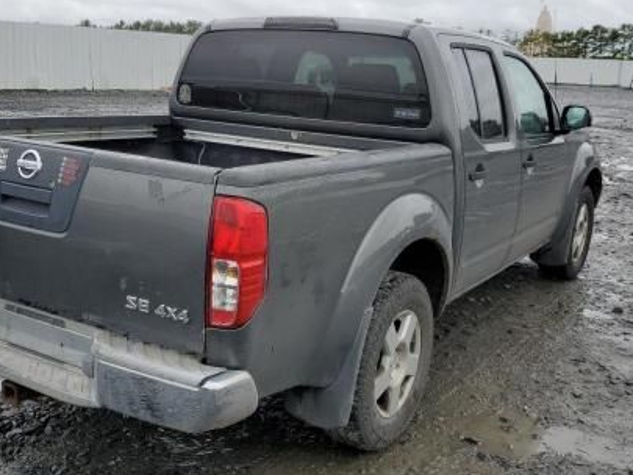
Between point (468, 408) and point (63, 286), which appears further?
point (468, 408)

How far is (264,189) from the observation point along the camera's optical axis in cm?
274

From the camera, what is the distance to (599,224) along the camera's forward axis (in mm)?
9901

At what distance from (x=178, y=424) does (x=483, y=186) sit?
8.24 ft

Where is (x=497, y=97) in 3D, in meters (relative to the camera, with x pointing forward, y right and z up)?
(5.00, 1.13, 0.87)

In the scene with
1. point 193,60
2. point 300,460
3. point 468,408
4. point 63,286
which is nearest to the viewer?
point 63,286

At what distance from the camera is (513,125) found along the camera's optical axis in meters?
5.08

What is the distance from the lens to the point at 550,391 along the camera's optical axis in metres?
4.69

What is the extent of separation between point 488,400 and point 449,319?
4.49ft

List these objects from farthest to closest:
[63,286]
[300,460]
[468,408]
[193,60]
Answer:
[193,60] > [468,408] > [300,460] > [63,286]

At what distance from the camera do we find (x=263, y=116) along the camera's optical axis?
4789 mm

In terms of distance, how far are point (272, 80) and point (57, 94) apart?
27249mm

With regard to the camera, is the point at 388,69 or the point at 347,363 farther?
the point at 388,69

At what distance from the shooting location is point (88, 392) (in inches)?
115

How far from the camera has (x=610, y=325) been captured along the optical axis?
5.95m

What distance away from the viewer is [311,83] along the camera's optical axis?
15.2ft

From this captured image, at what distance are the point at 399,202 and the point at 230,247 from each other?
1.14m

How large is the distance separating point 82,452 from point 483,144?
2734 millimetres

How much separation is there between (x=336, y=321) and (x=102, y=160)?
3.70 ft

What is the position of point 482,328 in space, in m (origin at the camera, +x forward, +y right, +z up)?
(5.69, 1.18, -0.65)

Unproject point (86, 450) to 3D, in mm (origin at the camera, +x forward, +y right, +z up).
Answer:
(3647, -1068, -991)

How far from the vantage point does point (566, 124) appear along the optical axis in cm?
591

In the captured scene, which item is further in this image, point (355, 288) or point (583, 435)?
point (583, 435)
